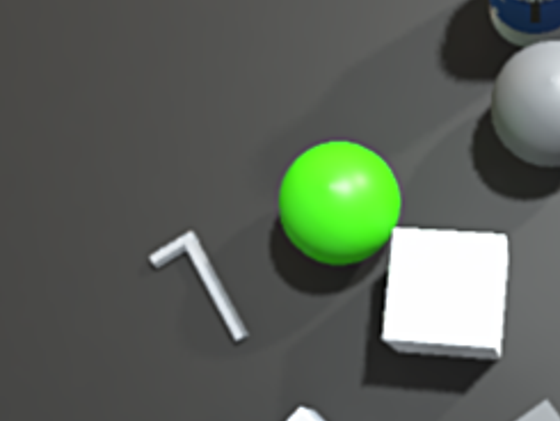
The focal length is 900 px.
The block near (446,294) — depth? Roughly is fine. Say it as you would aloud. thirty-eight centimetres
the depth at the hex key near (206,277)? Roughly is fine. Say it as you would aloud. forty-six centimetres
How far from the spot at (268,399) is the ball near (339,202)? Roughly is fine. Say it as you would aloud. eleven centimetres
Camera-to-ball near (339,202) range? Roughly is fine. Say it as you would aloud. forty centimetres
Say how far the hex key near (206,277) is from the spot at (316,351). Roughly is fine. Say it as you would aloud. seven centimetres
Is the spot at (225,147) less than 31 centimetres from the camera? no
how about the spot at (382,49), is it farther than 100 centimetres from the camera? no
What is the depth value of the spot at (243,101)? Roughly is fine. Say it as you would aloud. forty-eight centimetres
